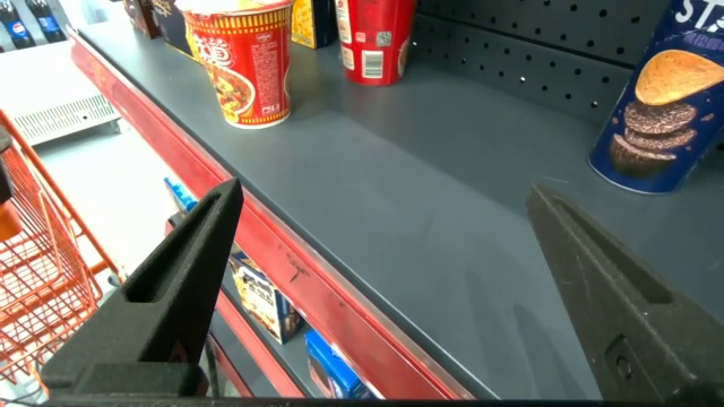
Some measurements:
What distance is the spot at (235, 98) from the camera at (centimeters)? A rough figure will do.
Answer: around 34 cm
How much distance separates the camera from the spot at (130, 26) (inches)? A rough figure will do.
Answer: around 23 in
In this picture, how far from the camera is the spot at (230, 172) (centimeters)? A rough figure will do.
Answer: around 32 cm
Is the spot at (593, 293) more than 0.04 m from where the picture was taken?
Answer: yes
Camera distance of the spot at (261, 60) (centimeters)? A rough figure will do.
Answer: around 33 cm
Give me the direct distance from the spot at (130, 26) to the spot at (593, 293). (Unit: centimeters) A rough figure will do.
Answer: around 72 cm
